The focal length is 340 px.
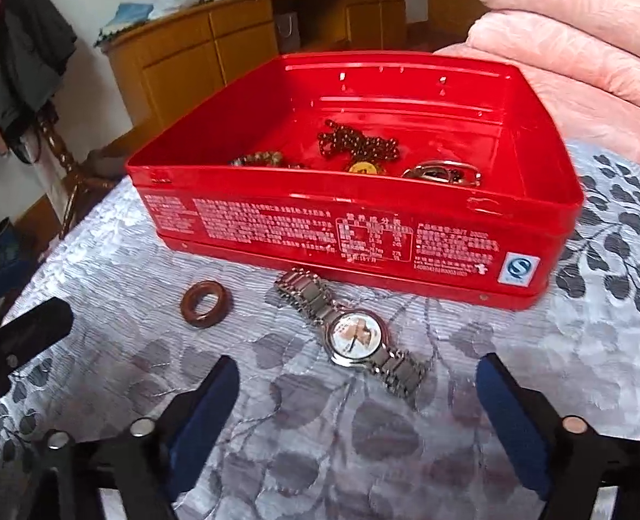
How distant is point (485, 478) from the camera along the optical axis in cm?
10.0

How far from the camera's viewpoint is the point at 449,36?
2.842 meters

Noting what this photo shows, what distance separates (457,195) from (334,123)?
0.176m

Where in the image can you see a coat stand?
[5, 58]

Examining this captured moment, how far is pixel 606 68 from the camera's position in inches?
17.78

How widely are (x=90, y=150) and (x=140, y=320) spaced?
6.078 ft

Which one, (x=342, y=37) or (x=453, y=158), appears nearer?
(x=453, y=158)

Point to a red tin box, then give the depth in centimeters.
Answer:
(352,227), 14.7 centimeters

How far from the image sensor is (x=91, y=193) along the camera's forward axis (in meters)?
1.295

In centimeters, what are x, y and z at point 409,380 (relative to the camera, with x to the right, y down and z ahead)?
(3.8, 5.3, 13.6)

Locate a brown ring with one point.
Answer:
(205, 302)

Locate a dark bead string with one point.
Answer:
[358,143]

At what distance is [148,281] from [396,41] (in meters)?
2.844

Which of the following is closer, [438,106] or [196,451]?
[196,451]

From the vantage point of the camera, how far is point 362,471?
114mm

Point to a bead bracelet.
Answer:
(259, 159)

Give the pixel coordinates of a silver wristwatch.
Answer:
[355,333]

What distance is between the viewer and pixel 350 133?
0.841ft

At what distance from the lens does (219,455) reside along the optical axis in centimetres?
12.6

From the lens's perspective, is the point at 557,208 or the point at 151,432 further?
the point at 557,208

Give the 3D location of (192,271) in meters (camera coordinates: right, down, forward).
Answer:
(-0.083, 0.007, 0.206)

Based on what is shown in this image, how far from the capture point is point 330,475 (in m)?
0.115

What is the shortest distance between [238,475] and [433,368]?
99 mm
